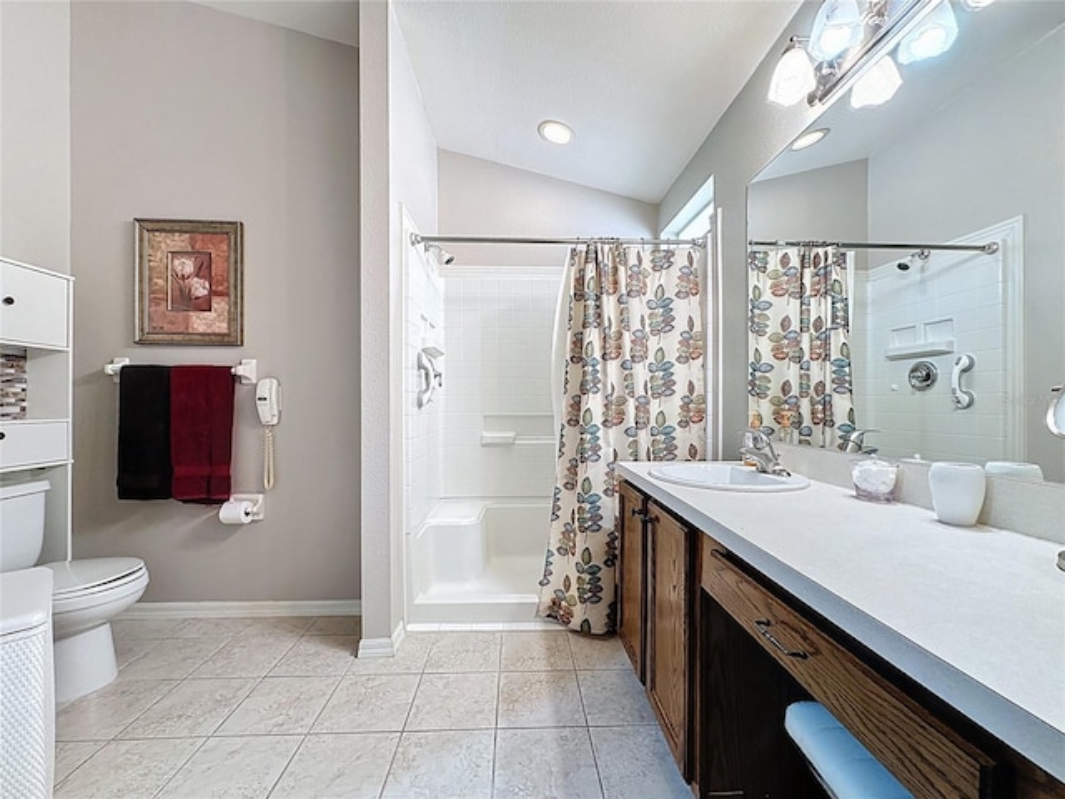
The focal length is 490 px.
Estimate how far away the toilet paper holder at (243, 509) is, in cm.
238.1
